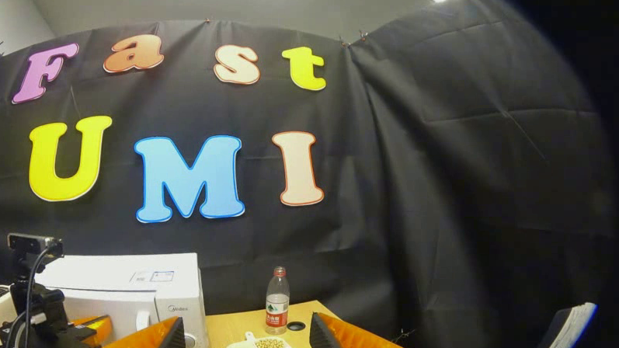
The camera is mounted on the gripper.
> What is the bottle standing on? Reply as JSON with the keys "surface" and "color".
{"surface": "table", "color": "light brown"}
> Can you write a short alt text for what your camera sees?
Colorful letters on a black backdrop above a table with a plastic bottle and a white appliance.
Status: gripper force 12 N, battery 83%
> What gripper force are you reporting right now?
My gripper force is 12 N.
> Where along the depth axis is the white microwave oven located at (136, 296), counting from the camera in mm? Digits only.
280
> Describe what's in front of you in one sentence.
I see a black cloth backdrop decorated with big colorful letters, with a white box-shaped appliance and a clear bottle with a red cap in front of it, and dark and orange gripper fingers at the bottom edge.
